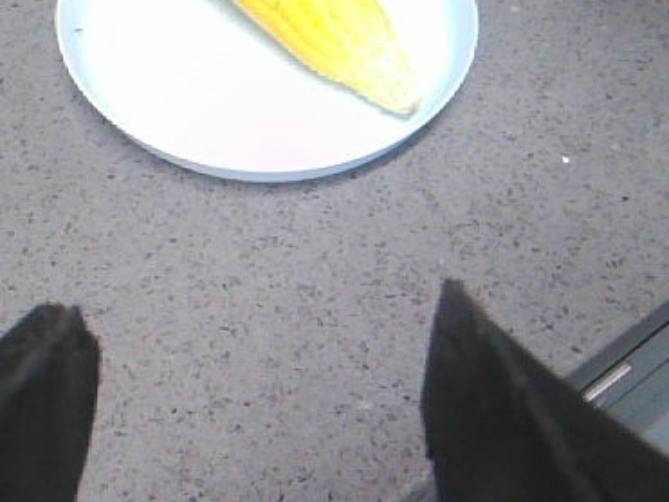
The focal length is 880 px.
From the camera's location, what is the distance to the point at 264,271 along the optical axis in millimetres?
333

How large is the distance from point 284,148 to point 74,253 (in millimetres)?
93

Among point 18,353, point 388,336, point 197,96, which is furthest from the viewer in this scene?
point 197,96

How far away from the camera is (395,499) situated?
0.970 feet

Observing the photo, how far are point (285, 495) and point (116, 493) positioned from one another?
0.177 ft

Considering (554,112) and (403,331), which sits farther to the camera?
(554,112)

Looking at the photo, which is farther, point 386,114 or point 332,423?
point 386,114

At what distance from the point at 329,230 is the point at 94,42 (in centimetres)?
13.7

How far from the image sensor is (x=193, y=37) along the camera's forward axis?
38.7 cm

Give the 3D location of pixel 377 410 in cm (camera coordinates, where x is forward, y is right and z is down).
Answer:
(30.9, 1.4, 5.4)

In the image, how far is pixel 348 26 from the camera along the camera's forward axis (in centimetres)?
35.7

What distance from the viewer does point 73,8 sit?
376mm

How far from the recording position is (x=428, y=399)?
0.416ft

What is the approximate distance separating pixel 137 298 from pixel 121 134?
3.07 inches

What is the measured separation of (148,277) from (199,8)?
14.1cm

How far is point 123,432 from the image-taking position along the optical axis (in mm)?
298

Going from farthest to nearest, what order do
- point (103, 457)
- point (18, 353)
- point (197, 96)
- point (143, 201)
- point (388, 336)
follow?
point (197, 96), point (143, 201), point (388, 336), point (103, 457), point (18, 353)

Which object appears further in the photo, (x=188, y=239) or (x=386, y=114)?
(x=386, y=114)

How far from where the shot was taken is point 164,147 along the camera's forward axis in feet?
1.098

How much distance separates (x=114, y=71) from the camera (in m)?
0.371

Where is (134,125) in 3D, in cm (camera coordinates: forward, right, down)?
(35.1, -8.1, -5.1)

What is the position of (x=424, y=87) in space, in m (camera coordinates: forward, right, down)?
(0.378, 0.039, -0.070)

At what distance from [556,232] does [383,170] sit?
0.232 feet
